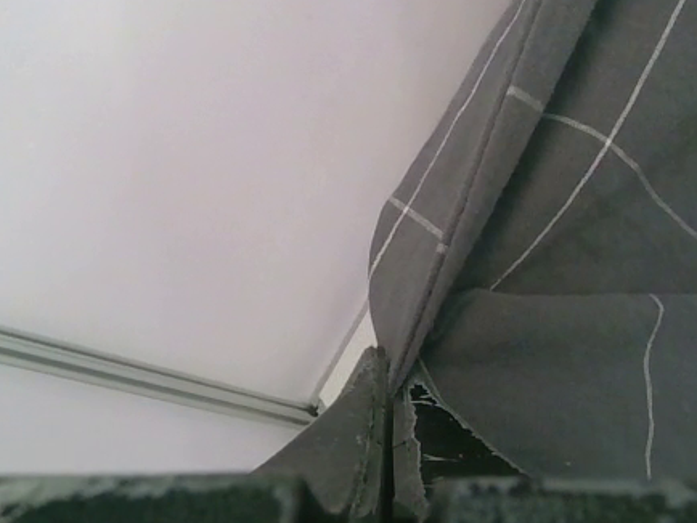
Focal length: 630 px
> how far the spot at [434, 21] from the spot at [81, 63]
In inches, please.
approx 17 inches
> More than 10 inches between the camera and the spot at [81, 63]? Answer yes or no.
Yes.
> what depth is the spot at [126, 342] at
In inches, please.
Around 32 inches.
> Tell me by how much the spot at [166, 392] is farther from the camera than the spot at [424, 424]. In inches, please.
29 inches behind.
> So how far away from us is the spot at [52, 433] in this picture? In inches, please.
26 inches, roughly.
